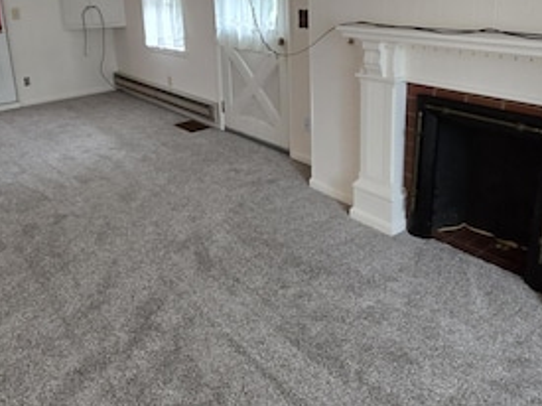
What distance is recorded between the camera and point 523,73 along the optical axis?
2.34 meters

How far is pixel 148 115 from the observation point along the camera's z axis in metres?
5.44

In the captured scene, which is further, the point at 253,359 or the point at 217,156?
the point at 217,156

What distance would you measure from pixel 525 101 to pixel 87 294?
219 cm

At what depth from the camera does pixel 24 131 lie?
511 cm

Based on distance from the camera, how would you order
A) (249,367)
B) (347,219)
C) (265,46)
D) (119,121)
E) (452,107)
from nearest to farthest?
(249,367) < (452,107) < (347,219) < (265,46) < (119,121)

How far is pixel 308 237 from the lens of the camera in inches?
120

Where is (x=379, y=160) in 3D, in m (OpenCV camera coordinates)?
(0.60, -0.26, 3.04)

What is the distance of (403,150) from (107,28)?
4.53 m

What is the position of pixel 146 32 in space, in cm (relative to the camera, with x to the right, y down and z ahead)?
(-140, -192, 565)

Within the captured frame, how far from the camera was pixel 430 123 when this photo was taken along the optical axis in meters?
2.82

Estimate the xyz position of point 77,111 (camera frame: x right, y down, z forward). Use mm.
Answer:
(-2161, -1040, 5716)

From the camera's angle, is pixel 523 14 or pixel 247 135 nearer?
pixel 523 14

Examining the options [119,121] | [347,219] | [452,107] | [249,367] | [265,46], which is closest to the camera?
[249,367]

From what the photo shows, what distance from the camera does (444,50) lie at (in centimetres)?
256

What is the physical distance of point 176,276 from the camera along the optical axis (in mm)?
2725

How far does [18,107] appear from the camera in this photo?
590cm

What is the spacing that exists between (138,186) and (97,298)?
4.29 feet

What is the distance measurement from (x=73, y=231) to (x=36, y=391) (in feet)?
4.12

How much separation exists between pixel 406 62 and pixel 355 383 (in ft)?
5.17

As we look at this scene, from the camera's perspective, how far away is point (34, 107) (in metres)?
5.92

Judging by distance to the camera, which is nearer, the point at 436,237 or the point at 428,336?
the point at 428,336

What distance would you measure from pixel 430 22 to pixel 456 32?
0.65 ft
